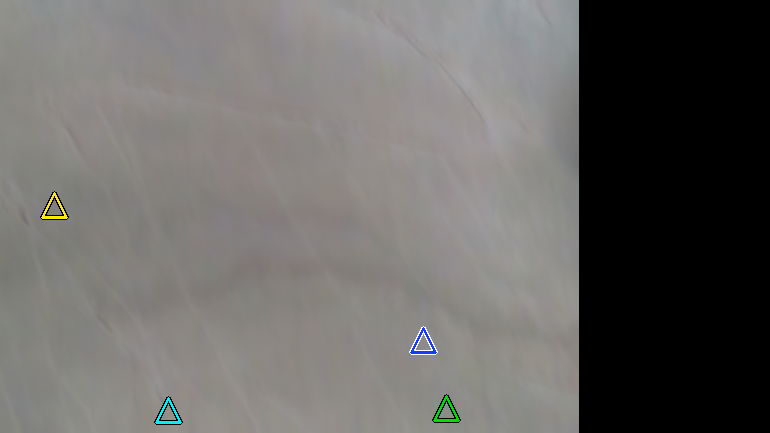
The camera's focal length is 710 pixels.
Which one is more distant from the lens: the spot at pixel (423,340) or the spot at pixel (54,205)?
the spot at pixel (423,340)
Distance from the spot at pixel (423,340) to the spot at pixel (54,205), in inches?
about 4.3 inches
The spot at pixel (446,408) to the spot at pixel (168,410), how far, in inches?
about 3.2 inches
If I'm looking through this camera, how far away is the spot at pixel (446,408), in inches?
about 8.0 inches
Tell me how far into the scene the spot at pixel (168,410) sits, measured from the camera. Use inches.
about 6.8 inches
